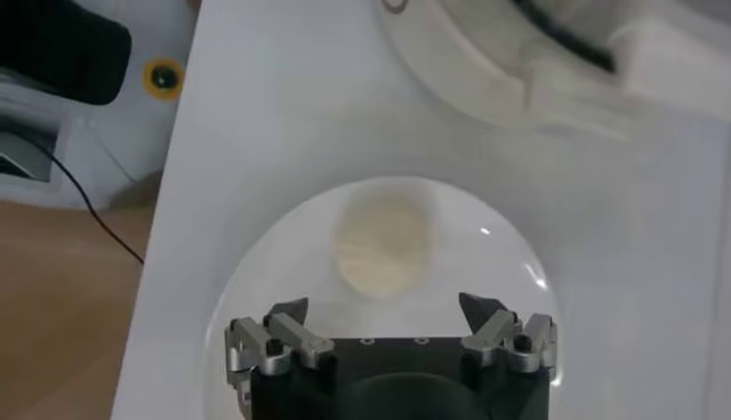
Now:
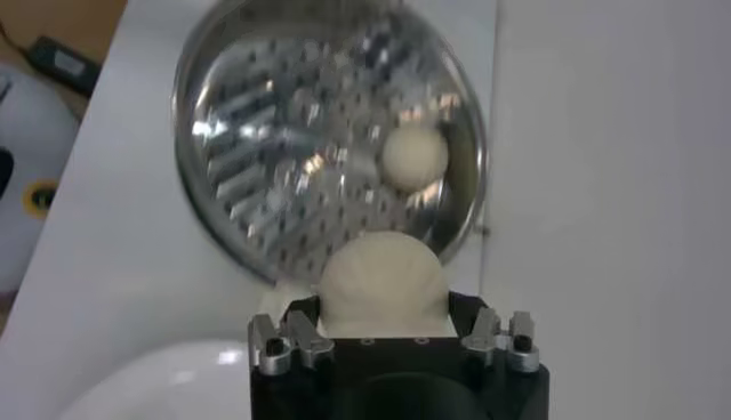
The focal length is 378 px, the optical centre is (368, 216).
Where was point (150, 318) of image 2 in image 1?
[330, 151]
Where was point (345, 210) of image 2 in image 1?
out of view
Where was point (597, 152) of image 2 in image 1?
out of view
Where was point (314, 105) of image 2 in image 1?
out of view
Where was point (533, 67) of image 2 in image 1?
out of view
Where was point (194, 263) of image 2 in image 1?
[378, 83]
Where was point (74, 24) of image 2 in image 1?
out of view
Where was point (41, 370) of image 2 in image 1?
[214, 203]
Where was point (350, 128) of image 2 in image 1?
out of view
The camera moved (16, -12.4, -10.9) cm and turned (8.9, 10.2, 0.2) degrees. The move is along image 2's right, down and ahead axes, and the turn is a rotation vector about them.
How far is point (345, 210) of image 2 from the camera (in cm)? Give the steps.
In image 1: out of view, so can't triangulate
Depth ≈ 39.1 cm
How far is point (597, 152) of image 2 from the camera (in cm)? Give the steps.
In image 1: out of view, so can't triangulate
Depth ≈ 50.7 cm
